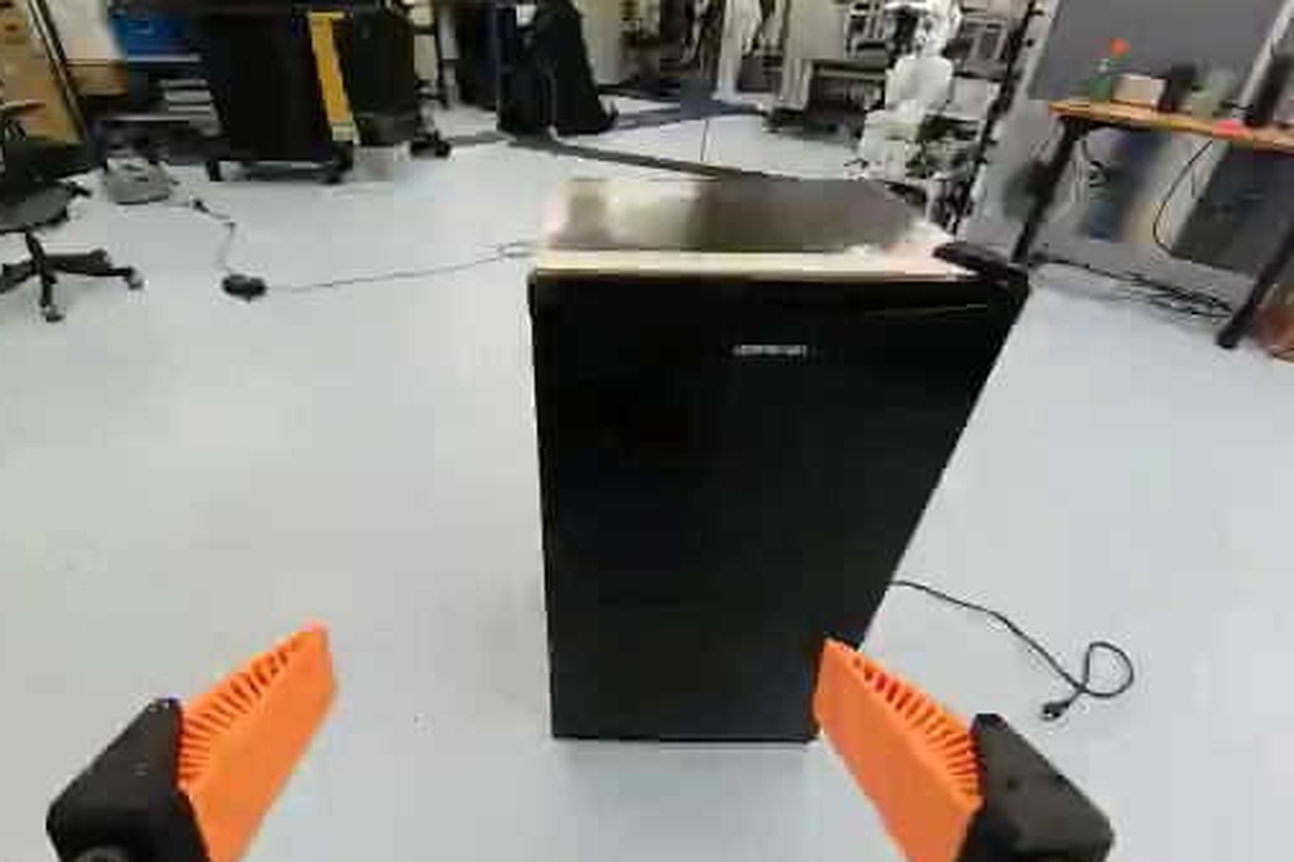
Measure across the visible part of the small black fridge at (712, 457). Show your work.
True size ≈ 44.1 cm
Endpoints: (540, 457), (947, 457)
Size in pixels = 947 − 540 = 407 px
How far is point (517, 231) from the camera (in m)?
3.267
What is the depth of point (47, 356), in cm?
212.7
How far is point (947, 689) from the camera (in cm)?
113.9
